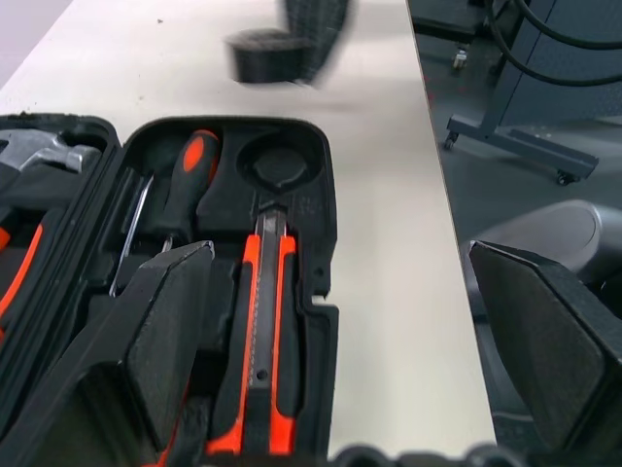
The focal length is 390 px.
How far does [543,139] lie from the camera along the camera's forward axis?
1070 millimetres

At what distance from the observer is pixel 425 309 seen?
0.214 metres

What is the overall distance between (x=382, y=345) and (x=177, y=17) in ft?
1.280

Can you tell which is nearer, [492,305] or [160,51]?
[492,305]

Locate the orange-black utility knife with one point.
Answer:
(264, 322)

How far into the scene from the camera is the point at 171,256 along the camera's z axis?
0.288 feet

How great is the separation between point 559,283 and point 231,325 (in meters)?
0.157

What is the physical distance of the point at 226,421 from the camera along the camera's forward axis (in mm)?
171

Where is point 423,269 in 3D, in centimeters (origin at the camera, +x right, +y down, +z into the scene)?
(6.6, 2.1, 22.8)

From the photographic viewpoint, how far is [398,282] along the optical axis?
0.224 meters

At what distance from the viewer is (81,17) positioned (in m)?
0.404

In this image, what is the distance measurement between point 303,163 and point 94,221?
132 millimetres

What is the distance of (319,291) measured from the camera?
0.199 m

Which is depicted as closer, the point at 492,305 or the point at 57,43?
the point at 492,305

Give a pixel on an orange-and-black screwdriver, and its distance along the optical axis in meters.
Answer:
(190, 179), 0.243 meters

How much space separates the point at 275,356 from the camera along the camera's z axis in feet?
0.604

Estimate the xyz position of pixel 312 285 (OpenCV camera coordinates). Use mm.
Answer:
(1, 27, 200)

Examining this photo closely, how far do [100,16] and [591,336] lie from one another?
1.651ft

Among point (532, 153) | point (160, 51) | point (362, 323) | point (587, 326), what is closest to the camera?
point (587, 326)
